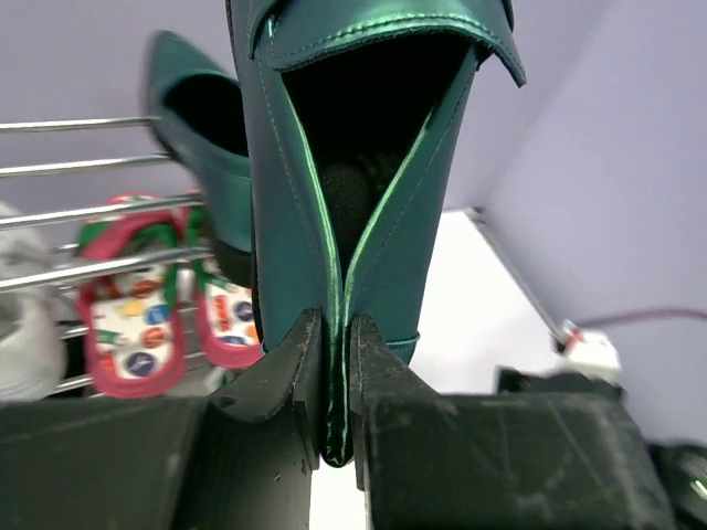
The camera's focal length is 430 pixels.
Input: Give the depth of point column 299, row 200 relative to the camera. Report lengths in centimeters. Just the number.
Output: 13.7
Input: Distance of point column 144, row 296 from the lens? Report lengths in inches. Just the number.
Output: 17.3
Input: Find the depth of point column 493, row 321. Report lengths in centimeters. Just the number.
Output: 81.4
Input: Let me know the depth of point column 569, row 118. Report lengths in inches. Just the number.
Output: 30.8
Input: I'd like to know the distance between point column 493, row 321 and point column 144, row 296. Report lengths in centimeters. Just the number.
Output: 60.9
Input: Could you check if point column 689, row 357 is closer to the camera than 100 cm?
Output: Yes
